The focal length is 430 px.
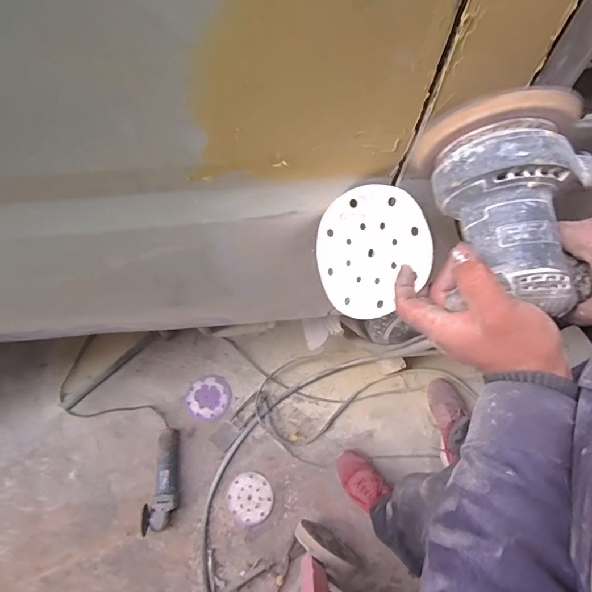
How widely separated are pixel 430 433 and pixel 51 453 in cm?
117.7

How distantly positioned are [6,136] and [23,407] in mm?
1317

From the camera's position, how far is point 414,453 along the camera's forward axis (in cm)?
131.4

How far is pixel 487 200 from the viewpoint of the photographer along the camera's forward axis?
0.364 metres

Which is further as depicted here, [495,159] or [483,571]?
[495,159]

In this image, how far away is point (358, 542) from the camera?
1.241 metres

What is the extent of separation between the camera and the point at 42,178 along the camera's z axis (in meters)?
0.400

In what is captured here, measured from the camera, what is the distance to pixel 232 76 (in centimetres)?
31.6

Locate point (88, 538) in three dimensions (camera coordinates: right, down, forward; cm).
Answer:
(-60.5, 70.8, 124.4)

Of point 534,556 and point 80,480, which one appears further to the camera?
point 80,480

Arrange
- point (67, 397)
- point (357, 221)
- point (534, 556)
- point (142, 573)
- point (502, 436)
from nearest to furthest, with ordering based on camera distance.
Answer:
point (534, 556) → point (502, 436) → point (357, 221) → point (142, 573) → point (67, 397)

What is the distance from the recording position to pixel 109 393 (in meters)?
1.390

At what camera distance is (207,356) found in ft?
4.699

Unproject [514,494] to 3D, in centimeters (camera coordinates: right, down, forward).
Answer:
(15.0, 13.6, 29.2)

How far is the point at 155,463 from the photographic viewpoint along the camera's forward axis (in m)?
1.314

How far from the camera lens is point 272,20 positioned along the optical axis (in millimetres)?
276

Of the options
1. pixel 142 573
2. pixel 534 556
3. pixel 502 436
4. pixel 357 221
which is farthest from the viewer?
pixel 142 573

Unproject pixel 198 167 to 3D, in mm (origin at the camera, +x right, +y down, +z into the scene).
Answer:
(-93, -122, 406)

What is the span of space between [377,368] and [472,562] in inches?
42.17

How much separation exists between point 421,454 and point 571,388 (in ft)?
3.604

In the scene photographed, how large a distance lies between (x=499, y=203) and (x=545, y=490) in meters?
0.221

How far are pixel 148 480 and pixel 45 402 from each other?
1.431 ft
